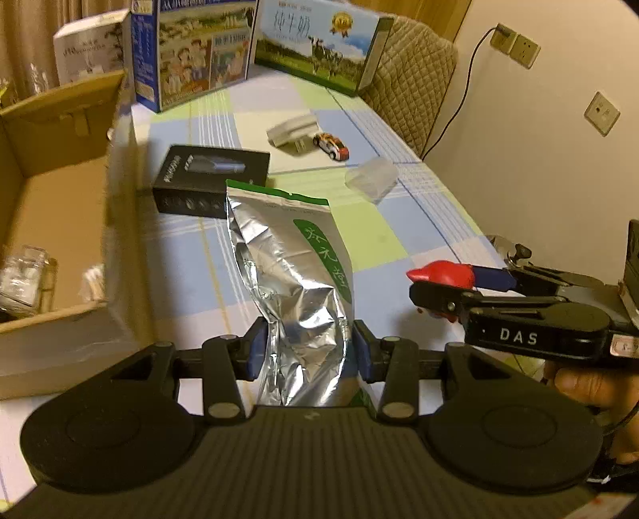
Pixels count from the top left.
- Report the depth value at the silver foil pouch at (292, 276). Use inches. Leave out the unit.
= 5.5
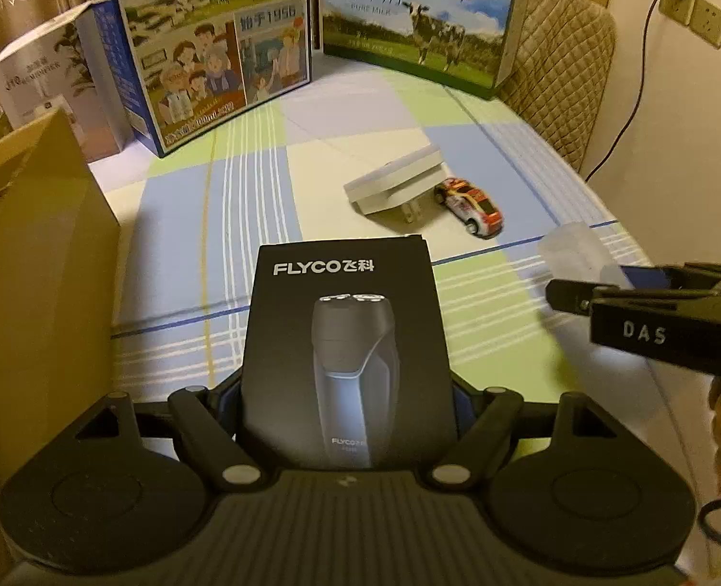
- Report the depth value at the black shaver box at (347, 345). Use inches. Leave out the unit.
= 5.0
